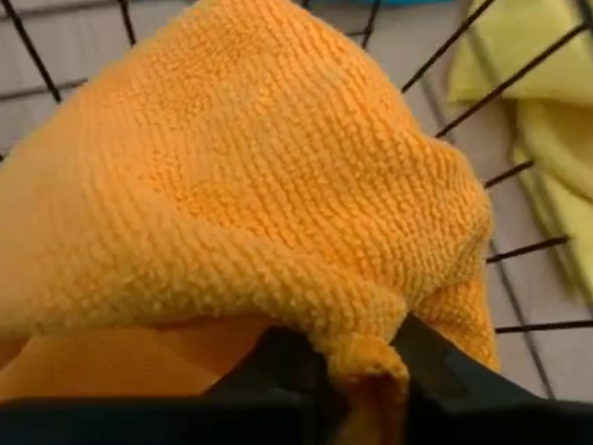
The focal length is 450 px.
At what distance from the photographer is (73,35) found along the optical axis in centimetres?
21.9

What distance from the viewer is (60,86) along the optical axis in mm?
206

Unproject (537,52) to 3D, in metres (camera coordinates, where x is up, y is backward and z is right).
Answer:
(0.082, -0.217, 0.117)

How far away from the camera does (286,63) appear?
0.271 feet

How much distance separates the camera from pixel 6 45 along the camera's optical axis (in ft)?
0.695

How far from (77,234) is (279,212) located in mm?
33

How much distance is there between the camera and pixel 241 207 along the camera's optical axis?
2.98 inches

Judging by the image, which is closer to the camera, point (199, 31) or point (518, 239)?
point (199, 31)

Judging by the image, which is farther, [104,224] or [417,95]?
[417,95]

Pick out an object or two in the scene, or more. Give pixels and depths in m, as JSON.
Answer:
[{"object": "orange towel", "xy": [367, 351], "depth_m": 0.070}]

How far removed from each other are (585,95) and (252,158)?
202 mm

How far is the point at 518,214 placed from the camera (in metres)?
0.235

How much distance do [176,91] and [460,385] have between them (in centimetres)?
7.0

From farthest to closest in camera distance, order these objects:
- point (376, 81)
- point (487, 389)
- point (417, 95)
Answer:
point (417, 95), point (376, 81), point (487, 389)

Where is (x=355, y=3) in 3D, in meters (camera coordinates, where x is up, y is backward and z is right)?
(0.120, -0.248, 0.033)

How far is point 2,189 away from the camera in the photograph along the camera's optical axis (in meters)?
0.092

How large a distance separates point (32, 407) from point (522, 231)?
24.2 cm

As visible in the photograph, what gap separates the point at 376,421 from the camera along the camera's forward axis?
0.074 metres
